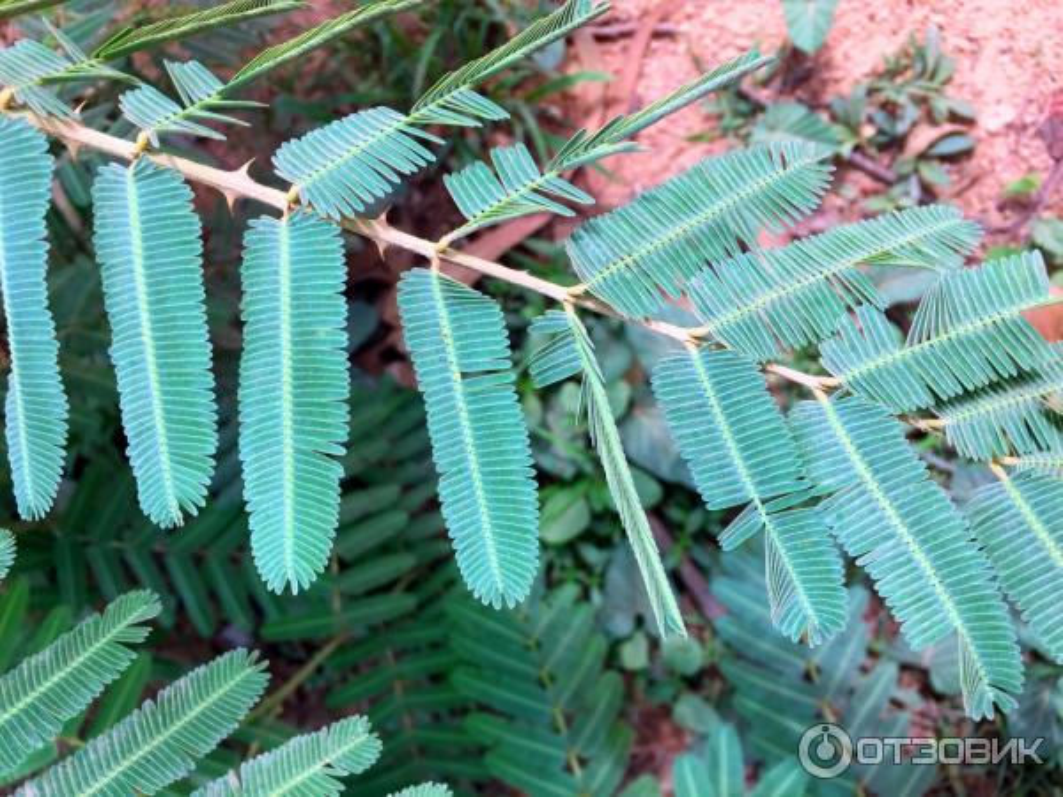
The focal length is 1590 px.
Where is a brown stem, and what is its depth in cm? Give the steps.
Pixel: (374, 232)
Endpoints: (27, 119), (835, 381)
Apparent size = √((835 - 27)² + (381 - 119)²) = 849 px
Physical size ≈ 11.3 cm
Depth = focal length · physical size / apparent size = 1590 · 11.3 / 849 = 21.2 cm
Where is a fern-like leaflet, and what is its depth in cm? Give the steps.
Pixel: (293, 394)
Endpoints: (293, 588), (296, 213)
Apparent size = √((296 - 293)² + (588 - 213)²) = 375 px
Physical size ≈ 4.8 cm
Depth = focal length · physical size / apparent size = 1590 · 4.8 / 375 = 20.4 cm
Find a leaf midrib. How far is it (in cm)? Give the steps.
Pixel: (147, 346)
Endpoints: (126, 169), (172, 519)
Apparent size = √((172 - 126)² + (519 - 169)²) = 353 px
Physical size ≈ 4.6 cm
Depth = focal length · physical size / apparent size = 1590 · 4.6 / 353 = 20.7 cm
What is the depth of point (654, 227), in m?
0.21
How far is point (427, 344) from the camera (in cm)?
20.7
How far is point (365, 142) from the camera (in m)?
0.21
